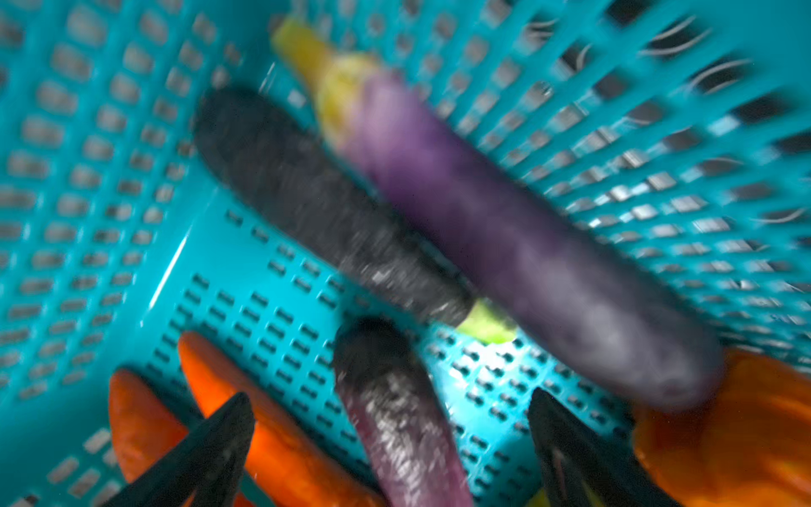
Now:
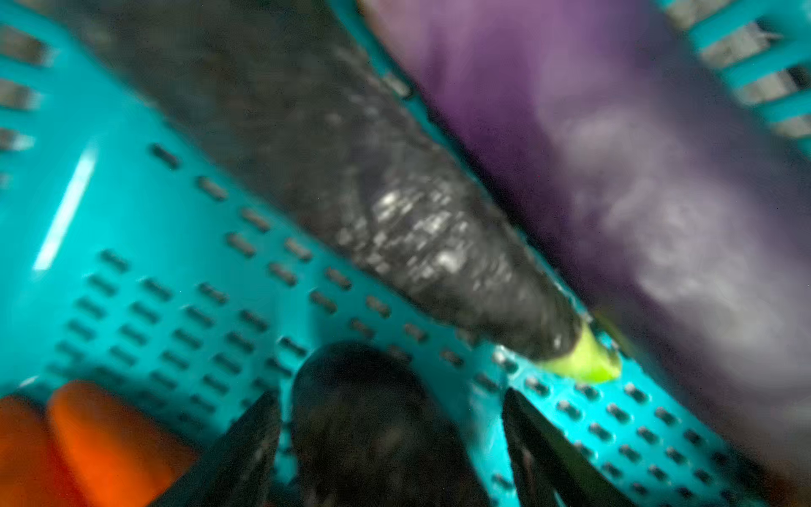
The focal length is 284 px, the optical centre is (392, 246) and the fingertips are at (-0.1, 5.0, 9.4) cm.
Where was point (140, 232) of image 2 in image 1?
[218, 267]
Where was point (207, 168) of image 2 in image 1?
[258, 229]
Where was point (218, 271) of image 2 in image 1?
[263, 284]
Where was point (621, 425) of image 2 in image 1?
[532, 379]
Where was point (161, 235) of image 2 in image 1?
[230, 268]
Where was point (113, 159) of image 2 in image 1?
[206, 223]
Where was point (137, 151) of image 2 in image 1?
[219, 218]
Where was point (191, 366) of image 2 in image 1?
[244, 347]
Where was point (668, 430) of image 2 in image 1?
[565, 382]
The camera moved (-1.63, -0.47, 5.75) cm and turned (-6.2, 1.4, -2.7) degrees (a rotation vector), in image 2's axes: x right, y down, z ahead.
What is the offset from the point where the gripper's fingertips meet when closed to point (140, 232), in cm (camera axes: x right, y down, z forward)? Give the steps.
In image 1: (218, 267)
Lens distortion: small
With the camera's turn undone = (218, 267) rotated by (6.2, -1.4, 2.7) degrees = (208, 228)
Shift in x = 208 - 140 = 68 px
Pixels from centre = 208 - 392 = -184 px
Depth = (focal length * move right - pixels from centre * move ahead) / shift = (284 * (-1.63) - (-184) * 5.75) / 68 = (-462.92 - (-1058)) / 68 = 595.08 / 68 = 8.8 cm
Right of the camera = (x - centre x) * depth / focal length = (140 - 392) * 8.8 / 284 = -7.8 cm
Down from the camera = (y - centre y) * depth / focal length = (232 - 246) * 8.8 / 284 = -0.4 cm
Offset = (right, down, depth) - fingertips = (-7.8, -0.4, 8.8) - (-0.1, 5.0, 9.4) = (-7.7, -5.4, -0.6) cm
If I closed now, would that point be between the fingertips? no
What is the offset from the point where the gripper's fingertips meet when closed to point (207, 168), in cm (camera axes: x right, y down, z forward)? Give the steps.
In image 1: (258, 229)
Lens distortion: small
With the camera's turn undone = (258, 229) rotated by (6.2, -1.4, 2.7) degrees = (249, 191)
Shift in x = 249 - 207 = 42 px
Pixels from centre = 249 - 392 = -143 px
Depth = (focal length * move right - pixels from centre * move ahead) / shift = (284 * (-1.63) - (-143) * 5.75) / 42 = (-462.92 - (-822.25)) / 42 = 359.33 / 42 = 8.6 cm
Right of the camera ≈ -5.6 cm
Down from the camera ≈ -2.2 cm
Offset = (right, down, depth) - fingertips = (-5.6, -2.2, 8.6) - (-0.1, 5.0, 9.4) = (-5.5, -7.2, -0.8) cm
If I closed now, would that point be between the fingertips? no
